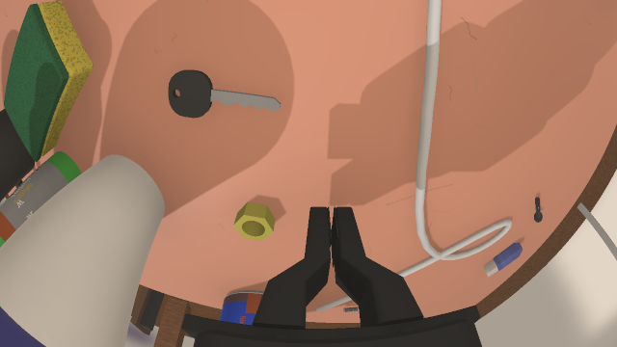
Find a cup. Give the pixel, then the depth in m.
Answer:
(92, 253), 0.059 m

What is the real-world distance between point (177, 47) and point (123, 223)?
0.271 ft

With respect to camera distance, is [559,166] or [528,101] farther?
[559,166]

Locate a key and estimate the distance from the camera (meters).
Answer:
(204, 93), 0.085 meters

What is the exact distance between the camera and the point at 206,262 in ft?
0.520

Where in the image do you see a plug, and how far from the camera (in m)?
(503, 258), 0.163 m

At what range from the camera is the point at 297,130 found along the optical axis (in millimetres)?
99

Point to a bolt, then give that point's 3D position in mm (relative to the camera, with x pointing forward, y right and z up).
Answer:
(538, 214), at (131, 208, -37)

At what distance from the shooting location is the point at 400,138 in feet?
0.332

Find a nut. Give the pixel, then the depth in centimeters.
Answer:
[254,227], 12.8 centimeters

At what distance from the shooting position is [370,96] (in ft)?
0.297

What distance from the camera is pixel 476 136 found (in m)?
0.100

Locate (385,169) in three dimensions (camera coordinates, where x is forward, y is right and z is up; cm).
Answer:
(11.1, 3.8, 0.2)

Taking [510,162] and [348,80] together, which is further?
[510,162]

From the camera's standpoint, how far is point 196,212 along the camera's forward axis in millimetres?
127

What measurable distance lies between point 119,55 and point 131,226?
0.273ft

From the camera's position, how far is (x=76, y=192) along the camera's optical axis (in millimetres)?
68

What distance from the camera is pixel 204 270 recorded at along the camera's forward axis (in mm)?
166

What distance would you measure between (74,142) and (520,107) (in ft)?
0.911

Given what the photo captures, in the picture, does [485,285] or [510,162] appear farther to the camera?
[485,285]

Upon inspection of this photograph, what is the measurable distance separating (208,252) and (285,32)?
148mm

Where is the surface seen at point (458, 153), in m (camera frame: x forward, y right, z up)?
(0.106, 0.081, 0.011)
